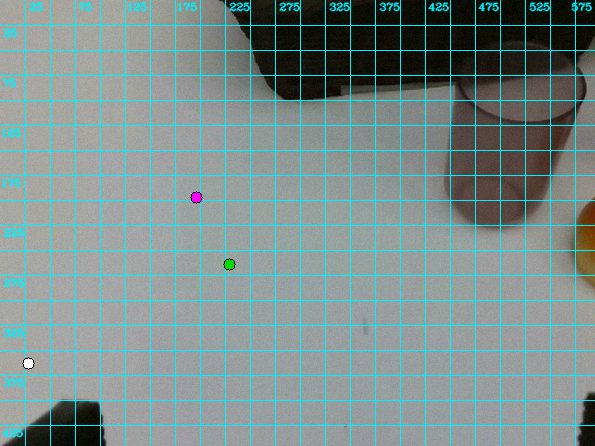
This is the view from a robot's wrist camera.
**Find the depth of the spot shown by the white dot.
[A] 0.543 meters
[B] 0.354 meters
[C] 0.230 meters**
B

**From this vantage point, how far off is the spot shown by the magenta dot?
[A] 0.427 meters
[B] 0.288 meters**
A

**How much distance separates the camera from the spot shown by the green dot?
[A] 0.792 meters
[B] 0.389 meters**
B

